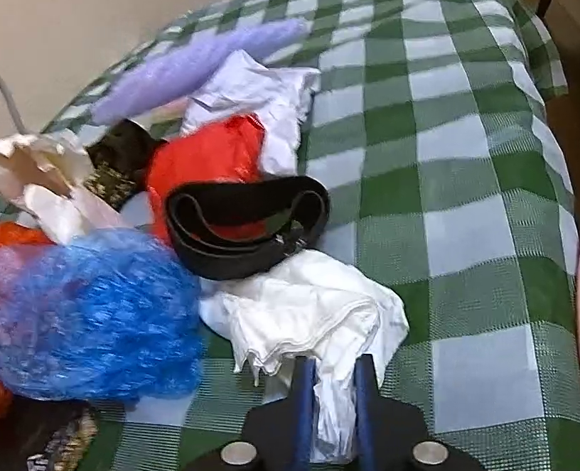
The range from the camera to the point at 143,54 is 19.4 inches.
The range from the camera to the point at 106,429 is 6.1 inches.
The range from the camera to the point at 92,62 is 20.4 inches.
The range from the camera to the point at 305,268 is 5.9 inches.
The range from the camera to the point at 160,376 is 6.0 inches.
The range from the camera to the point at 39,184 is 7.4 inches.
